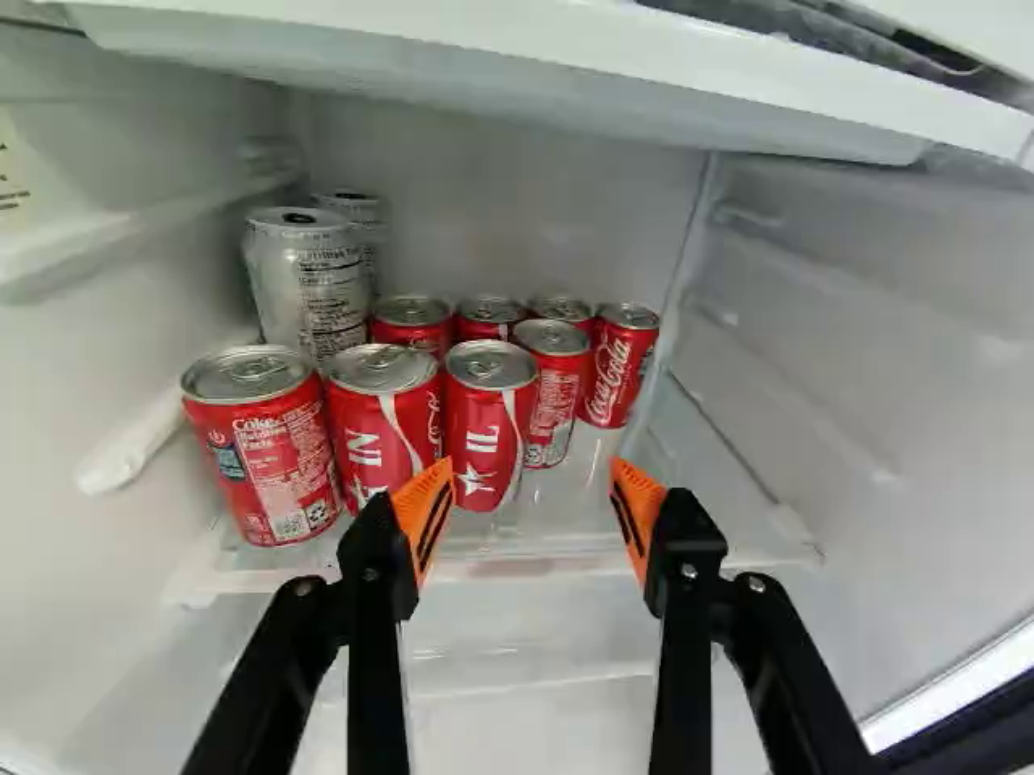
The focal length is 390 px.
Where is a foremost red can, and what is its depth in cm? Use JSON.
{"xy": [252, 399], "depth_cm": 16.9}
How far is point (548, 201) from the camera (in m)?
0.360
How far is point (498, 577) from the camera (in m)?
0.230
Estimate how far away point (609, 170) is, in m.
0.352
